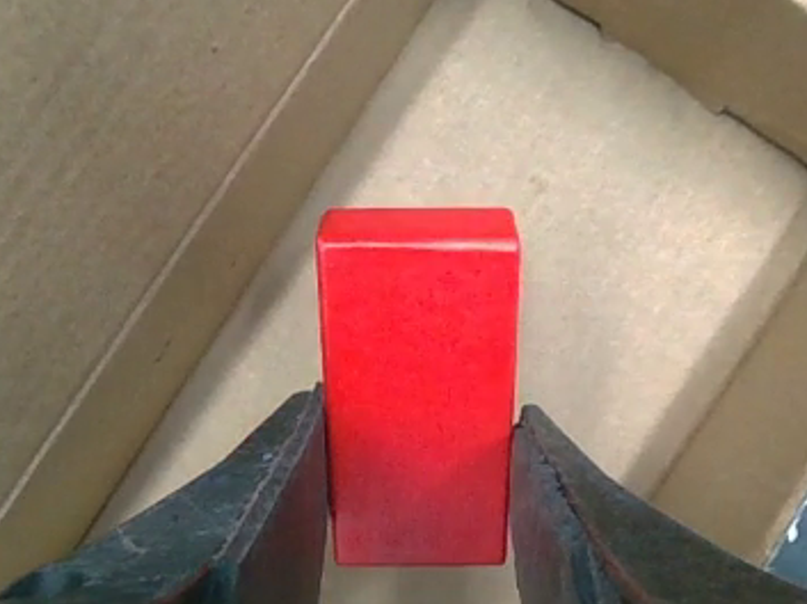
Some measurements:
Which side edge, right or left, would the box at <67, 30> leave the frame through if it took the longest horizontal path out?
Right.
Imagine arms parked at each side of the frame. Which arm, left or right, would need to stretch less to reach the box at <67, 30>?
Left.
